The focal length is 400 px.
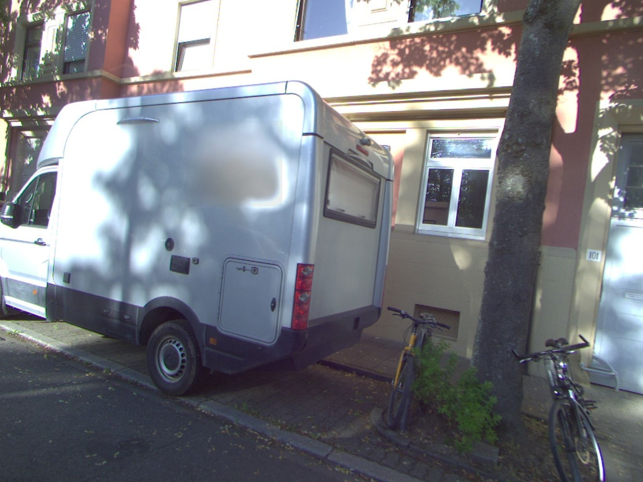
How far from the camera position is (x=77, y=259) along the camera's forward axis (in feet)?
14.8

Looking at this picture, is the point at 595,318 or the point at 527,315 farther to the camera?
the point at 595,318

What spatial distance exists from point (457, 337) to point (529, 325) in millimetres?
3116

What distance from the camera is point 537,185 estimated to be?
3.49 meters

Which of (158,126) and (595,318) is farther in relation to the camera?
(595,318)

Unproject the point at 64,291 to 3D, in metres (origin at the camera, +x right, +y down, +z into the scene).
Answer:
(-2.92, 0.55, 4.49)

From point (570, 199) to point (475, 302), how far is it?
1.98 m

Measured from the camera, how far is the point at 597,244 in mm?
5723

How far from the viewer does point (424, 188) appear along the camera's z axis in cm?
704

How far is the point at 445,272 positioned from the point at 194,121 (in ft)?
15.0

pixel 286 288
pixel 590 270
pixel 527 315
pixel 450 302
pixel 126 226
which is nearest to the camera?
pixel 286 288

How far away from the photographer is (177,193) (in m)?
3.78

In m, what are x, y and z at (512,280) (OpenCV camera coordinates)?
(1.69, 0.33, 3.56)

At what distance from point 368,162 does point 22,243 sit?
4478 millimetres

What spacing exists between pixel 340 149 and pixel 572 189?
4.17m

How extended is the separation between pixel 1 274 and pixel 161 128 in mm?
3400

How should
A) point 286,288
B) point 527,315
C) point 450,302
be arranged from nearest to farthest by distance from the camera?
1. point 286,288
2. point 527,315
3. point 450,302

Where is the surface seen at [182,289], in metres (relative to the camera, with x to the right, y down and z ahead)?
(-1.30, 0.43, 3.68)

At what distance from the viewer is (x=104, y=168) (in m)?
4.31

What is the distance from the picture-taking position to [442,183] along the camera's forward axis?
11642 mm

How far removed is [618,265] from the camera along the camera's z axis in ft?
19.4

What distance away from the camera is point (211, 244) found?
11.7 feet

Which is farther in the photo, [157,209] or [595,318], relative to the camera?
[595,318]
